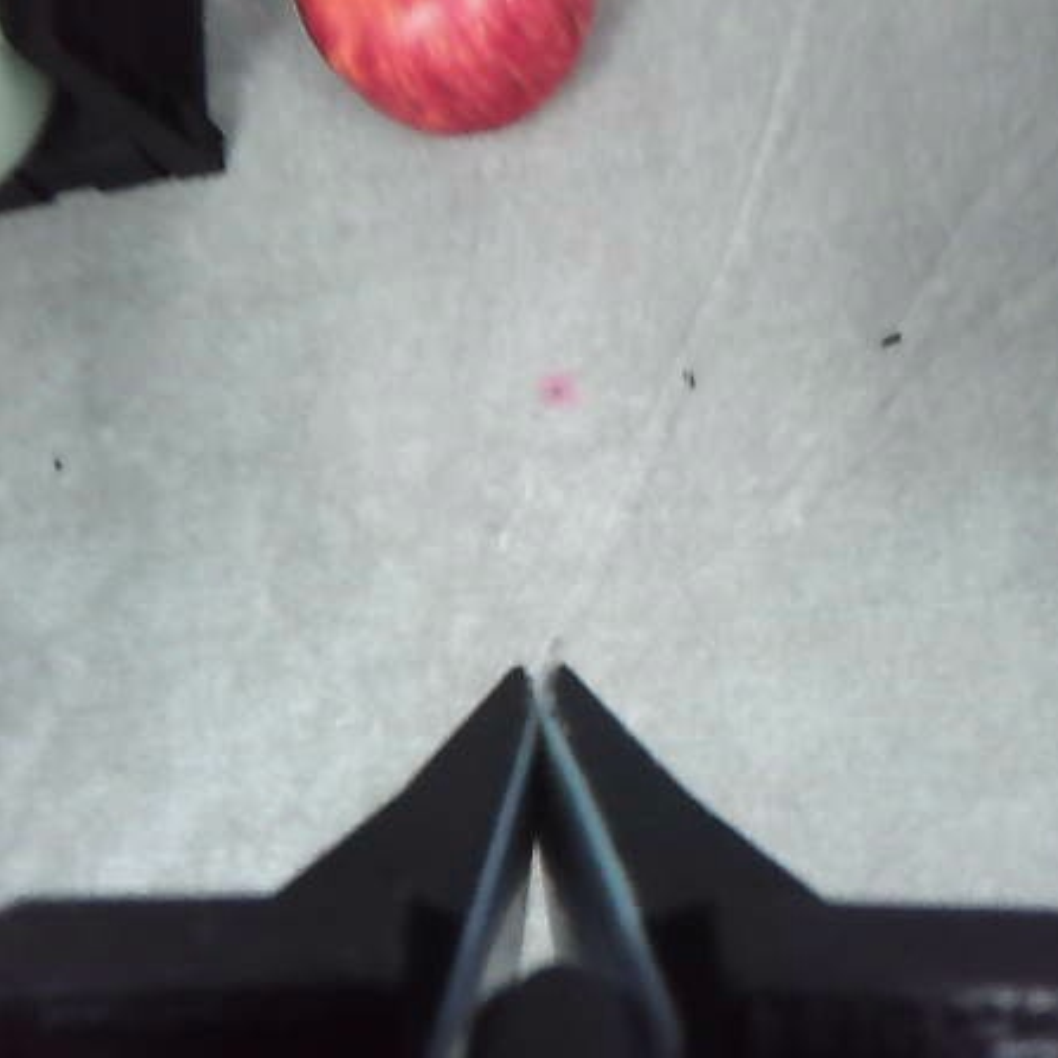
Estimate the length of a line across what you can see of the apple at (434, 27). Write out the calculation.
Real span: about 7.2 cm
Edges: (306, 27), (588, 27)
Span in the image = 588 - 306 = 282 px
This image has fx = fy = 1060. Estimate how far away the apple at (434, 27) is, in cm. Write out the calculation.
Depth = focal length * real span / span in the image = 1060 * 7.2 / 282 = 27.1 cm
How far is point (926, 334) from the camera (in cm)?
28.0
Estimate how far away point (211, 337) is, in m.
0.33
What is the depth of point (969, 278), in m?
0.28
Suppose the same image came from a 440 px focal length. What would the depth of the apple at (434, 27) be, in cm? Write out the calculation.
Depth = focal length * real span / span in the image = 440 * 7.2 / 282 = 11.2 cm
